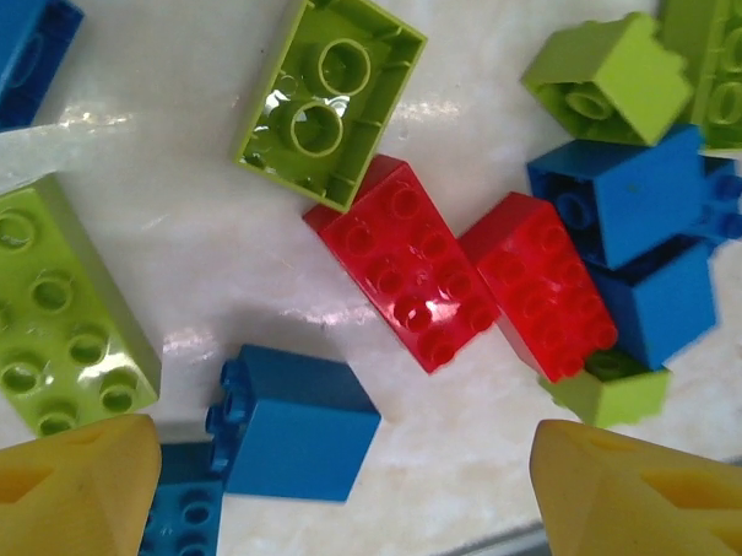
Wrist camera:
- True or false: from the camera, it is false that the blue brick near (293, 426) is right of the long lime brick near (615, 390)?
- True
- If someone meant to list the long lime brick near (615, 390) and the blue brick near (293, 426) from right to left but mistakenly went left to right, which would they name first, the blue brick near (293, 426) or the long lime brick near (615, 390)?
- The blue brick
